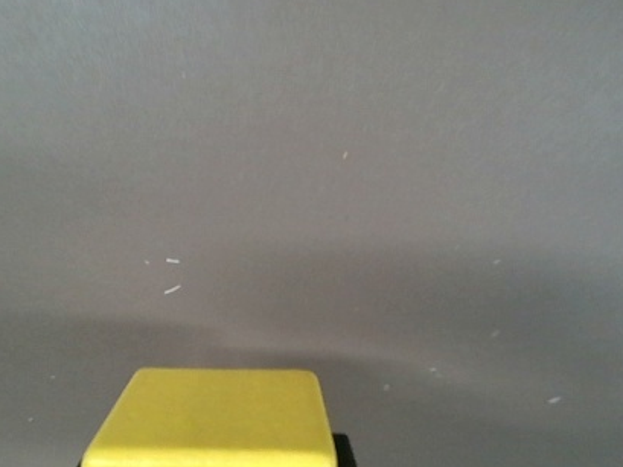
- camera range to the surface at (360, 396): 21.7 cm.
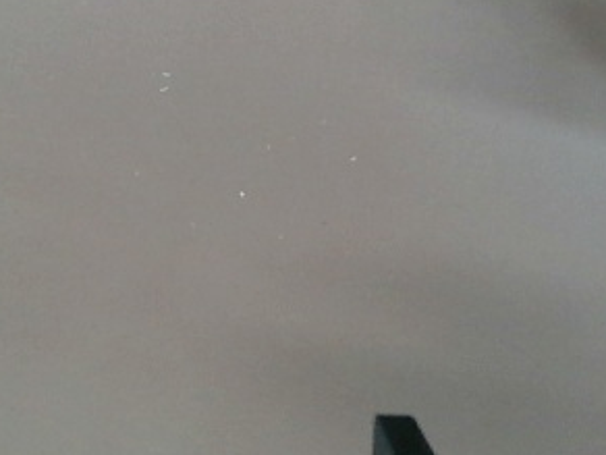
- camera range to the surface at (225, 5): 56.1 cm.
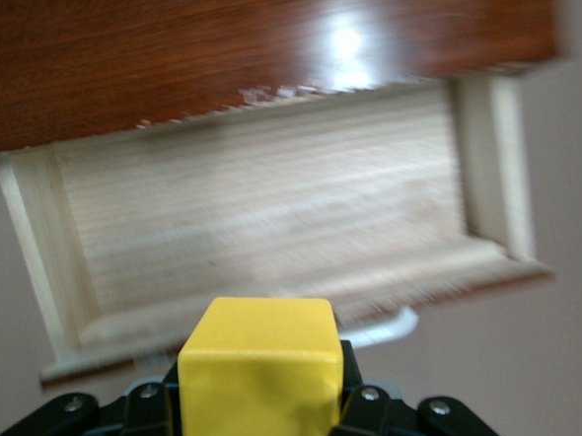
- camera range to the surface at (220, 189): 29.3 cm.
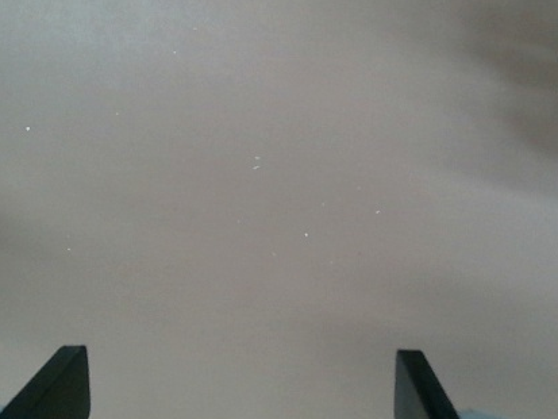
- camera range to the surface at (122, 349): 64.1 cm.
